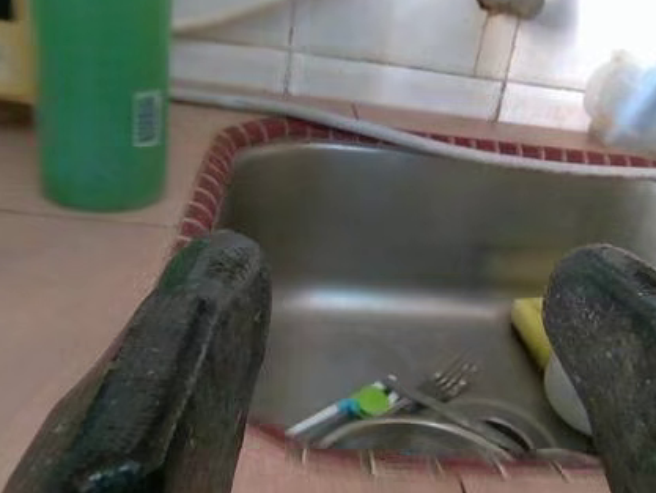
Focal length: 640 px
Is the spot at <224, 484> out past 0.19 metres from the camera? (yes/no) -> No
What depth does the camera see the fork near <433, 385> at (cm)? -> Approx. 47.9 centimetres
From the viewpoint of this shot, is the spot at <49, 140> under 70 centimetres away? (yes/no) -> Yes
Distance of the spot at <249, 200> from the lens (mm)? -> Approx. 437 millimetres
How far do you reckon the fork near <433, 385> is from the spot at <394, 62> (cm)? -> Approx. 27.0 centimetres
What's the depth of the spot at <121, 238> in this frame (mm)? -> Approx. 287 millimetres
